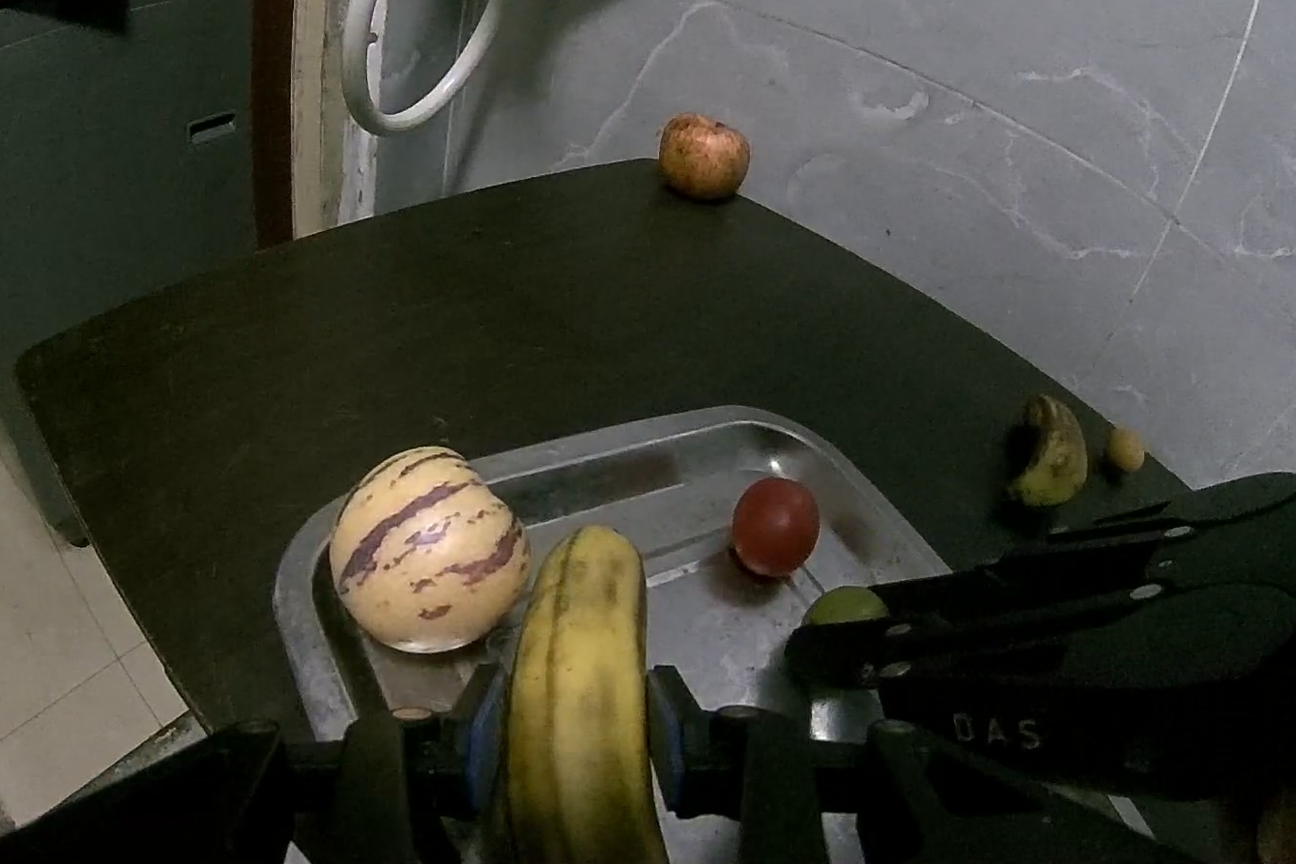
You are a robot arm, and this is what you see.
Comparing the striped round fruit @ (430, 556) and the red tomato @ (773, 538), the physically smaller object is the red tomato.
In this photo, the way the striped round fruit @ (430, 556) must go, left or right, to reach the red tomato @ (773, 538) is right.
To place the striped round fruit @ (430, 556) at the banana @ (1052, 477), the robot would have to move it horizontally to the right in the image.
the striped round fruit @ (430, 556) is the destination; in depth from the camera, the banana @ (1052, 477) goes closer
